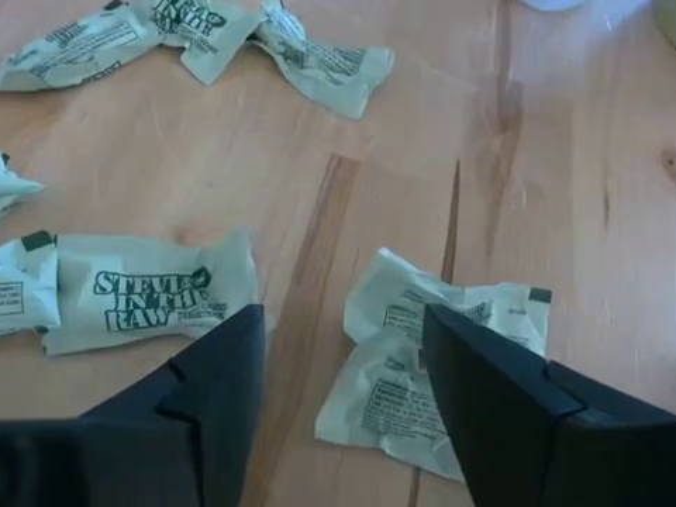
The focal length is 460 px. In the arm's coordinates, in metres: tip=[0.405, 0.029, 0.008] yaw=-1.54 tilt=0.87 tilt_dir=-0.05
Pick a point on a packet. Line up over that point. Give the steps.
Packet: at (392, 400)
Spot straight below the gripper: (351, 336)
Gap right in the picture ≈ 0.011 m
Gap up in the picture ≈ -0.015 m
Picture right, in the arm's axes = (cos(yaw), sin(yaw)) = (cos(-1.54), sin(-1.54)) = (0.031, -1.000)
Picture up, in the arm's axes = (-sin(yaw), cos(yaw)) = (1.000, 0.031)
Move = gap right × picture right + gap up × picture up = 0.011 × (0.031, -1.000) + (-0.015) × (1.000, 0.031) = (-0.015, -0.011) m
New position = tip + move = (0.405, 0.029) + (-0.015, -0.011) = (0.390, 0.018) m
Distance to move = √((-0.015)² + (-0.011)²) = 0.019 m
Lined up before the move (within 0.02 m)? 0.019 < 0.02, so yes
